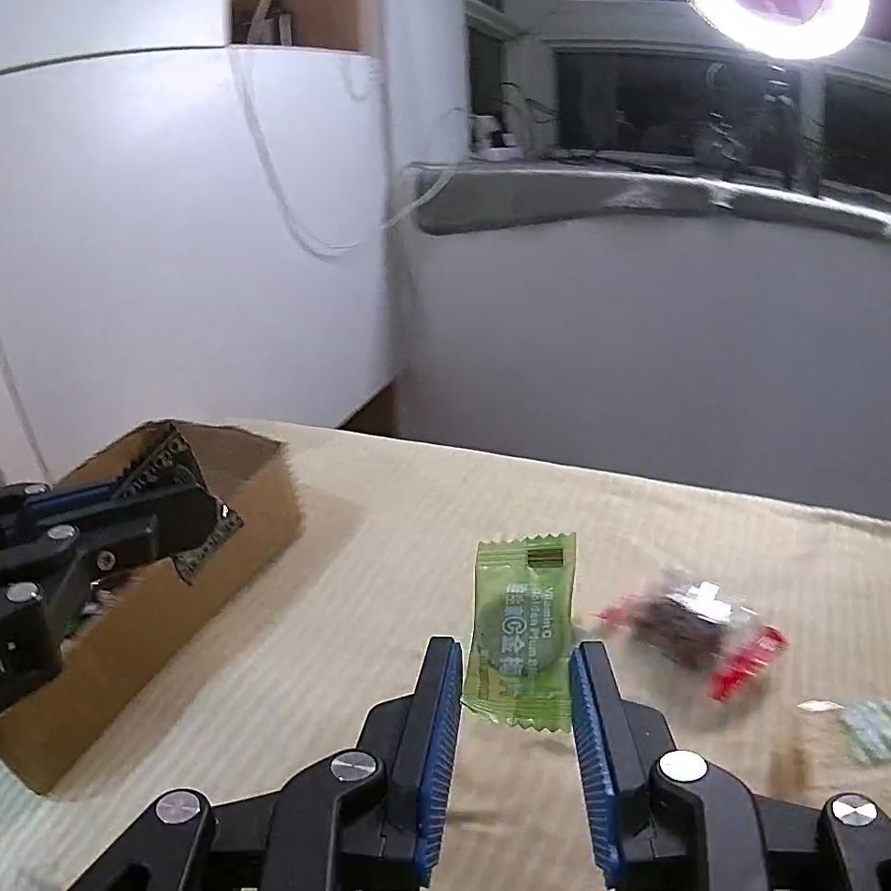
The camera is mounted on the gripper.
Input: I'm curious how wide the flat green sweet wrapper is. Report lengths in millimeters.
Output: About 22 millimeters.
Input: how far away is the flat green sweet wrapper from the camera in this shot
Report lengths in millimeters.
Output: About 123 millimeters.
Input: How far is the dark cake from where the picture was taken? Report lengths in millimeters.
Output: About 267 millimeters.
